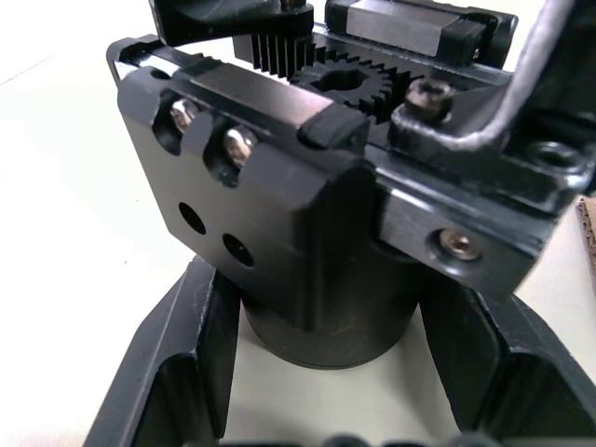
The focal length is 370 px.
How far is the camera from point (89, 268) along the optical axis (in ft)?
0.355

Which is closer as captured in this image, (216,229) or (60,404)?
(216,229)

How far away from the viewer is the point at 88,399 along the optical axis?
0.085 m

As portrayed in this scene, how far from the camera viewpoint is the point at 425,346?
3.56 inches

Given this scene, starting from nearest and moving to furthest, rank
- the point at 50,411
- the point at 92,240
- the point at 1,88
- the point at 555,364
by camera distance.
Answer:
1. the point at 555,364
2. the point at 50,411
3. the point at 92,240
4. the point at 1,88

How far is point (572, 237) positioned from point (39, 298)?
0.525 ft

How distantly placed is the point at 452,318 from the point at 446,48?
0.050 meters

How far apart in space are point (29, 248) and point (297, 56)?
10.4cm

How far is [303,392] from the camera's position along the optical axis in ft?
0.280

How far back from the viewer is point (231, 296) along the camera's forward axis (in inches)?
2.91

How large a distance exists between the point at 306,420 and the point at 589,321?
0.076 meters

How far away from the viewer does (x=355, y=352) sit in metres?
0.079

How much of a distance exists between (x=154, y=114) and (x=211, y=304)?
3.3 centimetres

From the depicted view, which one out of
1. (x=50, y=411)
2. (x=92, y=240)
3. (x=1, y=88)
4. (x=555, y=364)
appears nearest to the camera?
(x=555, y=364)

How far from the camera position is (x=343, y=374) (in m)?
0.088

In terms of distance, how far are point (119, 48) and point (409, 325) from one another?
89 mm

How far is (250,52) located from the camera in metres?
0.078

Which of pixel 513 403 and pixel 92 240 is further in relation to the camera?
pixel 92 240

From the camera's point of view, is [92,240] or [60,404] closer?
[60,404]

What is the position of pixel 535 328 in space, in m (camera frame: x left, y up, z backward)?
(-0.040, -0.018, -0.061)

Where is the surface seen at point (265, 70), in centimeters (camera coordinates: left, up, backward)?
(0.7, 3.3, -7.9)

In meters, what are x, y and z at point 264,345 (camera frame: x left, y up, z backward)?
(0.009, -0.031, -0.092)

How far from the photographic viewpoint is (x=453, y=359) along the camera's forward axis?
0.072m
